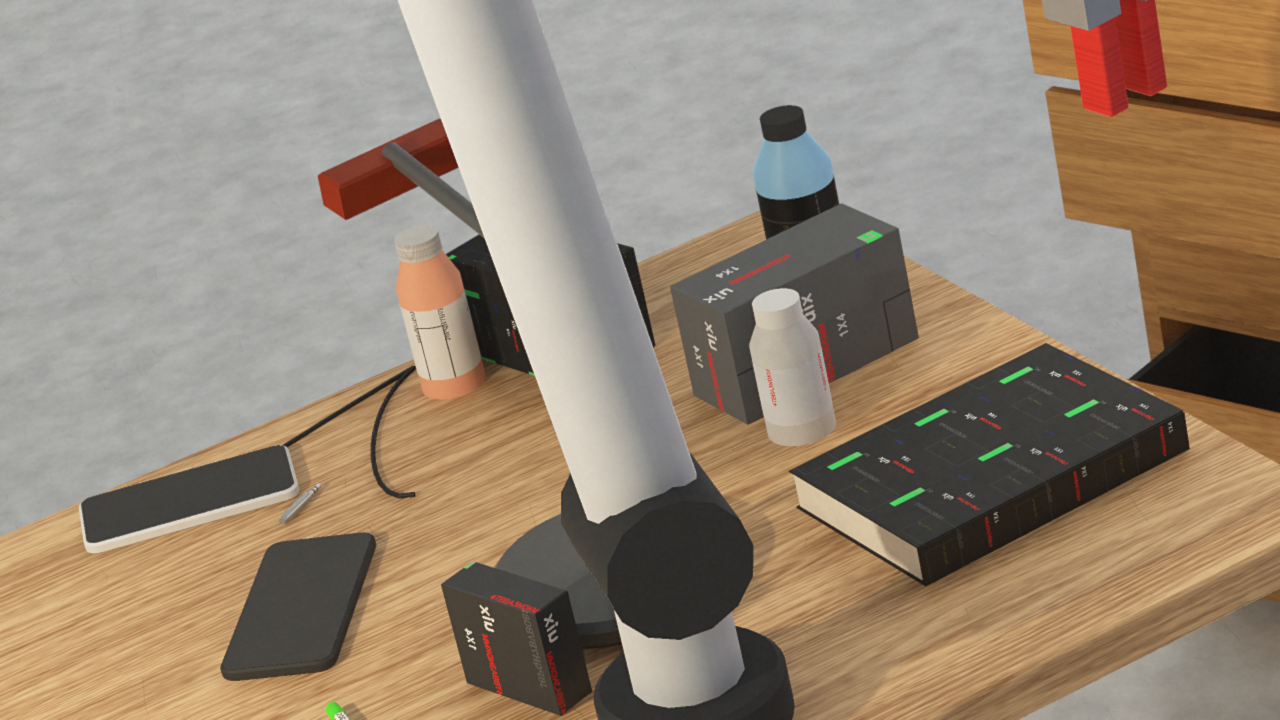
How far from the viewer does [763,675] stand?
1.952 meters

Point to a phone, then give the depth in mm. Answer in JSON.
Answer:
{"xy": [299, 607], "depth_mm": 2173}

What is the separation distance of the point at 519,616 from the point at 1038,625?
0.964ft

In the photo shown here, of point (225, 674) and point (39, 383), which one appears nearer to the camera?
point (225, 674)

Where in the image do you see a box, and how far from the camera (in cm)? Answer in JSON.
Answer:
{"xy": [831, 288], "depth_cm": 228.3}

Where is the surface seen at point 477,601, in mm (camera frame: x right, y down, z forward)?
(-93, 138, 2022)

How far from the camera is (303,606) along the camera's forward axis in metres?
2.173

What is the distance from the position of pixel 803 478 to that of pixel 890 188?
2274mm

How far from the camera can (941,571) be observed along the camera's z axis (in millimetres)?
2068

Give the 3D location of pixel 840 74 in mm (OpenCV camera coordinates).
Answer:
(268, -382, 4738)

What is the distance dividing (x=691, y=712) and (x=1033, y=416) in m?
0.349

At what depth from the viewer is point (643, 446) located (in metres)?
1.866

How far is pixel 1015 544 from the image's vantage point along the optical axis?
2087mm

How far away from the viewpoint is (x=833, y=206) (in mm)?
2407

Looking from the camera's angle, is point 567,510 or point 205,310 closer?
point 567,510

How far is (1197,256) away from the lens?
128.10 inches

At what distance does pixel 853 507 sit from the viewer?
2.108m

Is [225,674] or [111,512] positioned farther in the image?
[111,512]

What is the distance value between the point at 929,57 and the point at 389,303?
2.764 feet
